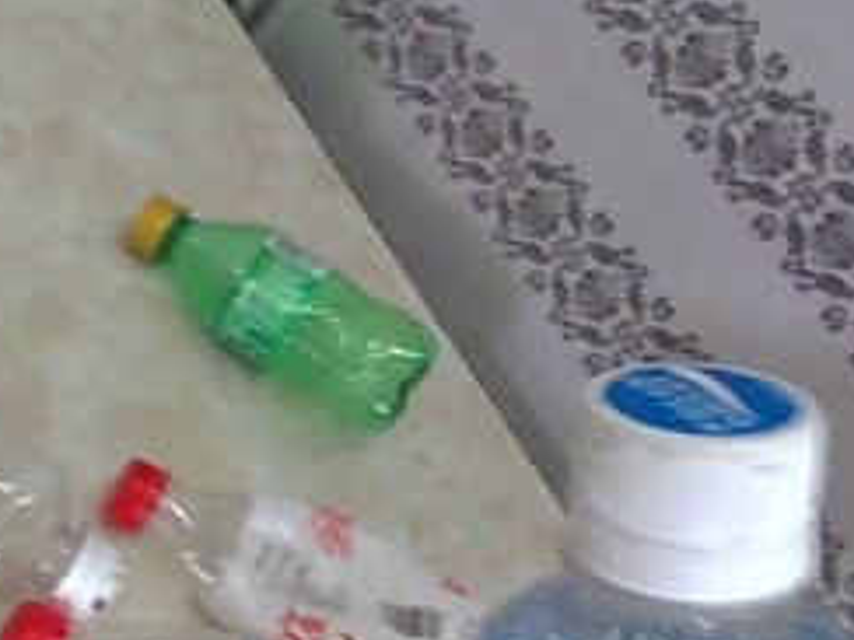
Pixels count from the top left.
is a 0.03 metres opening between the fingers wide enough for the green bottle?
No.
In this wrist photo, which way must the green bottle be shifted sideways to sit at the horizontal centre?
Right.
